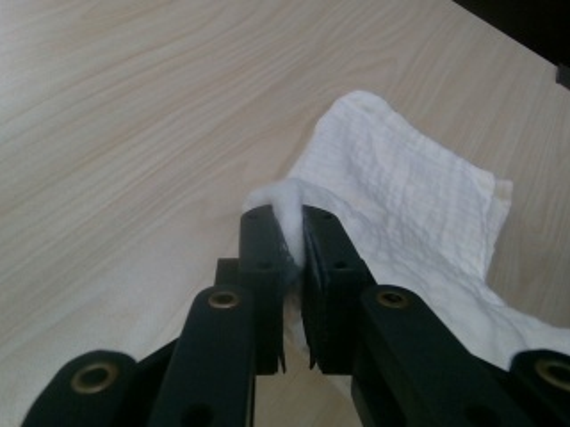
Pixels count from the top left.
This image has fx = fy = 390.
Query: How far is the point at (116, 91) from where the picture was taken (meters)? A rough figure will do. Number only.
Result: 0.24
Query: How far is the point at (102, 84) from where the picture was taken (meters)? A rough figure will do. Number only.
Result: 0.24
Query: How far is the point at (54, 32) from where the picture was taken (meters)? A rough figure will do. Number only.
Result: 0.25
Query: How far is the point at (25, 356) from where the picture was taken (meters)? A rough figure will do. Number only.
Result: 0.15
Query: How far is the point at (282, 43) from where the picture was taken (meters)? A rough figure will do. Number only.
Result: 0.32
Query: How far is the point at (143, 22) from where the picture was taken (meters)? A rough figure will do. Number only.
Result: 0.28
